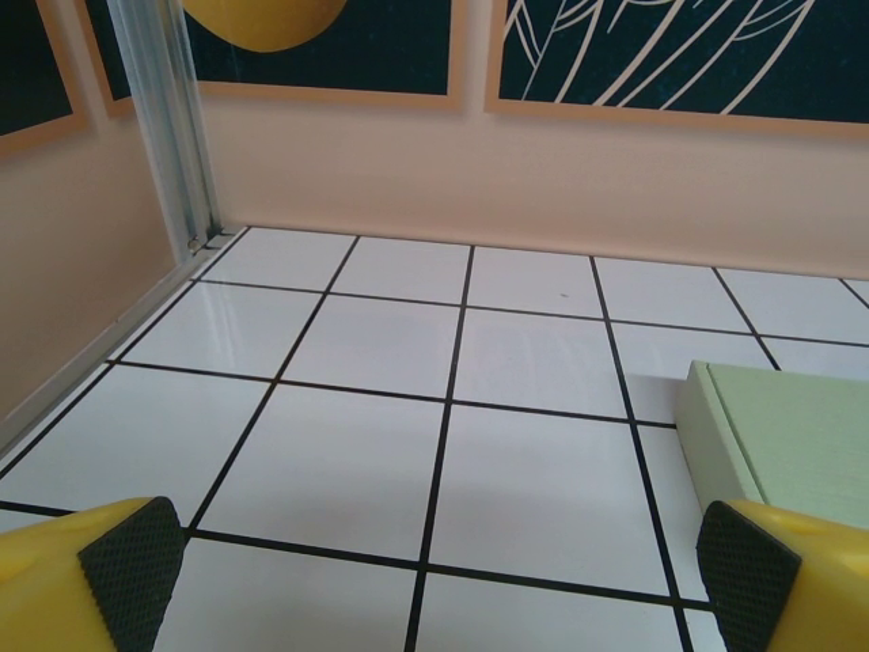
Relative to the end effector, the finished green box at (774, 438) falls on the right.
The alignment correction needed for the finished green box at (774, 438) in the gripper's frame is 0.14 m right and 0.07 m down.
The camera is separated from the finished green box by 0.22 m.
